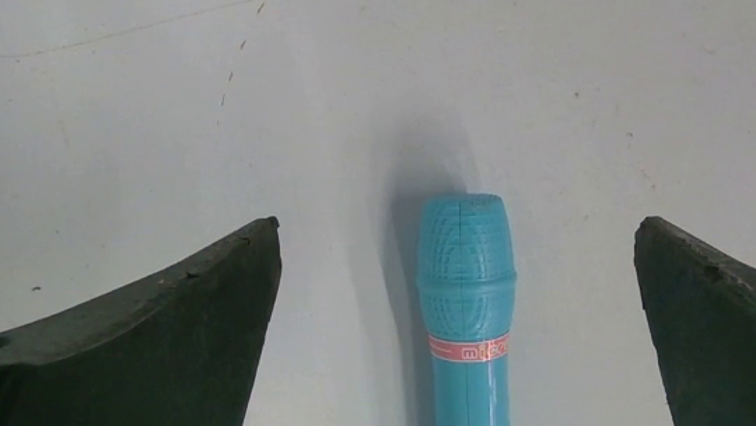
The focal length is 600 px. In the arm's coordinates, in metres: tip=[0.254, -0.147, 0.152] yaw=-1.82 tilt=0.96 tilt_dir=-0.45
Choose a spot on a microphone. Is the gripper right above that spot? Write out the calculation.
Microphone: pixel (465, 243)
Going straight down, the gripper lands at: (378, 214)
Error right in the image ≈ 0.032 m
Error up in the image ≈ -0.011 m
Image right, in the arm's axes = (cos(yaw), sin(yaw)) = (cos(-1.82), sin(-1.82)) = (-0.247, -0.969)
Image up, in the arm's axes = (-sin(yaw), cos(yaw)) = (0.969, -0.247)
Move = error right · image right + error up · image up = 0.032 · (-0.247, -0.969) + (-0.011) · (0.969, -0.247) = (-0.019, -0.028) m
New position = tip + move = (0.254, -0.147) + (-0.019, -0.028) = (0.235, -0.175) m
Length of the move = √((-0.019)² + (-0.028)²) = 0.034 m
Lined up (within 0.02 m)? 0.034 ≥ 0.02, so no
